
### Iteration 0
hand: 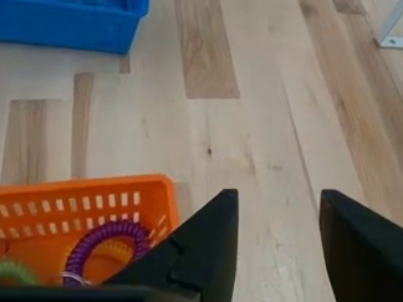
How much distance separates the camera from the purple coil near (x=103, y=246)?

About 26 cm.


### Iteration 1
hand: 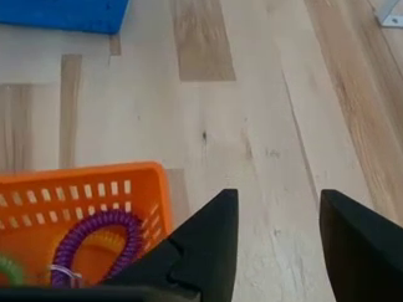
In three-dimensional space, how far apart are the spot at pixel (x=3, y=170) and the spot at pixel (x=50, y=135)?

About 4 cm.

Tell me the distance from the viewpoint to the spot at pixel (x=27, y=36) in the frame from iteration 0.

About 32 cm.

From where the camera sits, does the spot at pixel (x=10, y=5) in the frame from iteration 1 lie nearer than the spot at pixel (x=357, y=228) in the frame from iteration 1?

No.

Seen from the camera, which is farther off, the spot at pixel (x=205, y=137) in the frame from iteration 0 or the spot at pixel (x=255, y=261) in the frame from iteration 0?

The spot at pixel (x=205, y=137) in the frame from iteration 0.

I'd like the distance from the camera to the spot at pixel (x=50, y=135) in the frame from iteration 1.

About 29 cm.

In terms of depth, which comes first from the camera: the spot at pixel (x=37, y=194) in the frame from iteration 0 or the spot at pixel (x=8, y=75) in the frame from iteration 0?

The spot at pixel (x=37, y=194) in the frame from iteration 0.

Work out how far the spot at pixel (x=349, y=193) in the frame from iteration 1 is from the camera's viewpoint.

About 30 cm.

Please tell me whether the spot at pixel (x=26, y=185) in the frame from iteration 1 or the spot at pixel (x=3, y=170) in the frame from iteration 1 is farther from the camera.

The spot at pixel (x=3, y=170) in the frame from iteration 1.

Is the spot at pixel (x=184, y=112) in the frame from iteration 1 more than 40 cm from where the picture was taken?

No.

